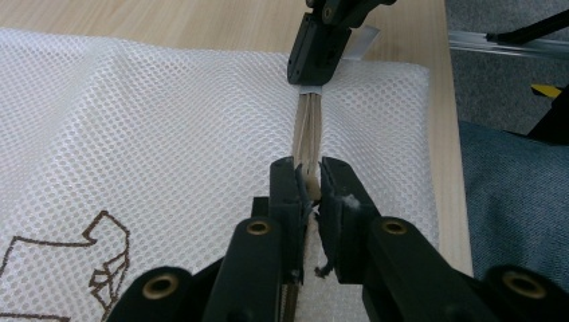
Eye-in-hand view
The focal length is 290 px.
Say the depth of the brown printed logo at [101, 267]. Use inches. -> approximately 5.4 in
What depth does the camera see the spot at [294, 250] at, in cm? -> approximately 7.7 cm
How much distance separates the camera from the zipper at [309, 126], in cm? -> approximately 16.5 cm
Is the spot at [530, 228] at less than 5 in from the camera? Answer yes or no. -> no
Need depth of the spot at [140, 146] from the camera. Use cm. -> approximately 16.5 cm
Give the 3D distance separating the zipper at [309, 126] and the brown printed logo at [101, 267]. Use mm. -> approximately 126 mm
